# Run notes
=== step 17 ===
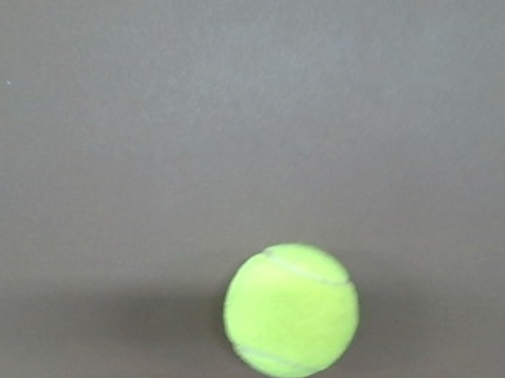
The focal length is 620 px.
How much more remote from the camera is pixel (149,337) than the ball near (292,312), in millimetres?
Pixel (149,337) is 47 mm farther back.
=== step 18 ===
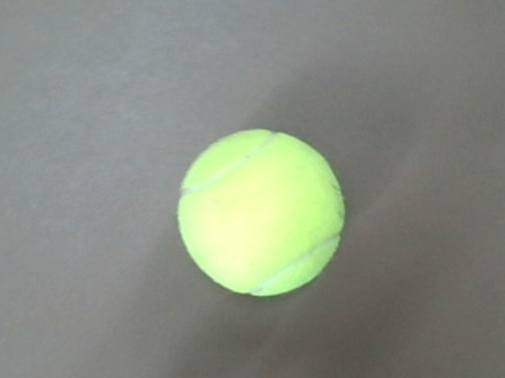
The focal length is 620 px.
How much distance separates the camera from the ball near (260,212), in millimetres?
225 mm from the camera.
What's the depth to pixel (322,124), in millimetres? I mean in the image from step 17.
About 327 mm.
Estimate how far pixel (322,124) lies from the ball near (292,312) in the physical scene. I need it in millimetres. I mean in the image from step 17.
Approximately 103 mm.
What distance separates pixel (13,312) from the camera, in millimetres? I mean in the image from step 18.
Pixel (13,312) sits about 270 mm away.
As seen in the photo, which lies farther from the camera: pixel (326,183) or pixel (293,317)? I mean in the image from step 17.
Probably pixel (326,183).
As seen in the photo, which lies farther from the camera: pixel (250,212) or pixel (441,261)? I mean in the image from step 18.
Pixel (441,261).
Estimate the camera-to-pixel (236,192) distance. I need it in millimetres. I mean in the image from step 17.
Maybe 327 mm.
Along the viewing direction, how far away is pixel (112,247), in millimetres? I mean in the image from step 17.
Somewhere near 327 mm.
